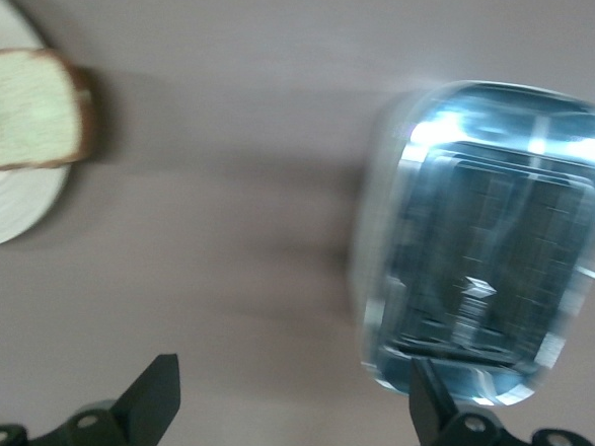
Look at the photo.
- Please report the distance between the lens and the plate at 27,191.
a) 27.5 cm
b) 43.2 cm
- b
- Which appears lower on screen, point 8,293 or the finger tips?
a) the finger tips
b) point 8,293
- a
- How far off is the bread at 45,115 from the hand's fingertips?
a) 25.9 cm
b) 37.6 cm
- b
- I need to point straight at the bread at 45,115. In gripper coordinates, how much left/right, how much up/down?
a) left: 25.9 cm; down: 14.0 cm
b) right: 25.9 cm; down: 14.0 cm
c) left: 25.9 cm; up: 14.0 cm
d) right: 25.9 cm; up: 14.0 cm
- c
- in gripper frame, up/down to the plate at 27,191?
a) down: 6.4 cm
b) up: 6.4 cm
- b
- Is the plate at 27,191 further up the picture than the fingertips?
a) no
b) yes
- b
